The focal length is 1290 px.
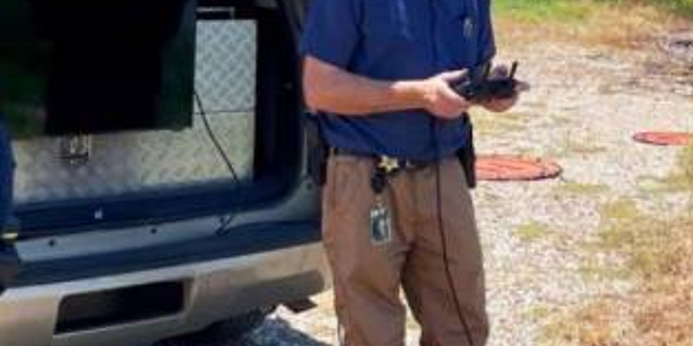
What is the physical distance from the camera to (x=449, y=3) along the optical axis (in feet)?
11.1

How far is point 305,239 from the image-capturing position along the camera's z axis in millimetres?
3920

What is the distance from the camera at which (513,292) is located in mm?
5784

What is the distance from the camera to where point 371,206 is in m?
3.32

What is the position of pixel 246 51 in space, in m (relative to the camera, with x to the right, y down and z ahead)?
(-0.32, -0.39, 4.24)

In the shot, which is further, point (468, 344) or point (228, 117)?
point (228, 117)

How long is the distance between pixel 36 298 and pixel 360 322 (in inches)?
33.0

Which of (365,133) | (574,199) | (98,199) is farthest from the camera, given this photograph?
(574,199)

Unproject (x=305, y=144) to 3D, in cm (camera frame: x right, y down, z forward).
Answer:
(-12, -9, 406)

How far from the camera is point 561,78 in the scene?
14.0m

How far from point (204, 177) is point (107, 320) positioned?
673 millimetres

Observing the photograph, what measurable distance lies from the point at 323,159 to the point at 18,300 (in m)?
0.85

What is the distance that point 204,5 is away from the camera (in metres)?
4.19

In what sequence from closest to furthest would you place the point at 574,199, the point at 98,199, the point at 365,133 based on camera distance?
the point at 365,133 → the point at 98,199 → the point at 574,199

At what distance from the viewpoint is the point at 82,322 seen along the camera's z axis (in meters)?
3.61

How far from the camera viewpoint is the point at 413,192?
335 centimetres

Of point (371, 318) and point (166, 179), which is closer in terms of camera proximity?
point (371, 318)

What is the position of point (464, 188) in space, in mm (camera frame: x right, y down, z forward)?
(315, 41, 3447)

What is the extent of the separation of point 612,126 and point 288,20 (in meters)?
6.91

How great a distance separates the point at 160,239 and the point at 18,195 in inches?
16.2

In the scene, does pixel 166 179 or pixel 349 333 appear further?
pixel 166 179

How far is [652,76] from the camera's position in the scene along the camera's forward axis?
14.4m

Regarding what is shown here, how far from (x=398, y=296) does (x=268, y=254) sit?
0.54m
